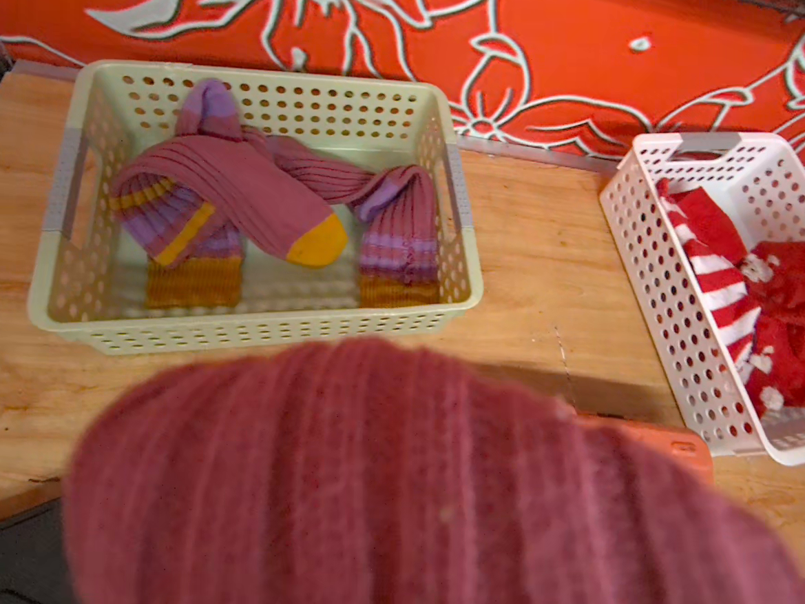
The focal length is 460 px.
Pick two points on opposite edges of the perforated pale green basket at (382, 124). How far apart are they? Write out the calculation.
Real size ≈ 29.7 cm
Opposite edges: (49, 203), (473, 228)
Size in the image = sqrt((473 - 49)^2 + (228 - 203)^2) = 425 px
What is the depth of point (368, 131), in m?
0.463
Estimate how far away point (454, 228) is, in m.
0.386
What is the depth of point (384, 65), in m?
0.471
